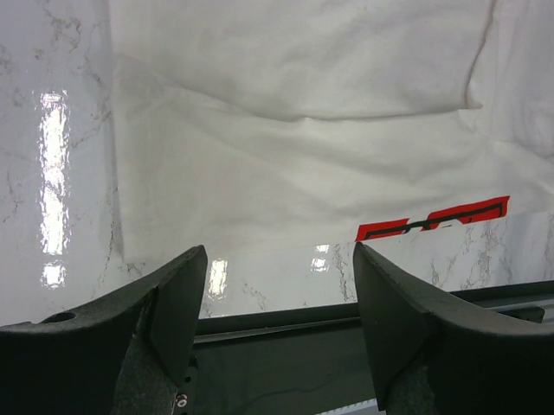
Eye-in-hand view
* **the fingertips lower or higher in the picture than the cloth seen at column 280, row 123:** lower
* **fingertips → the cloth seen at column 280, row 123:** 177 mm
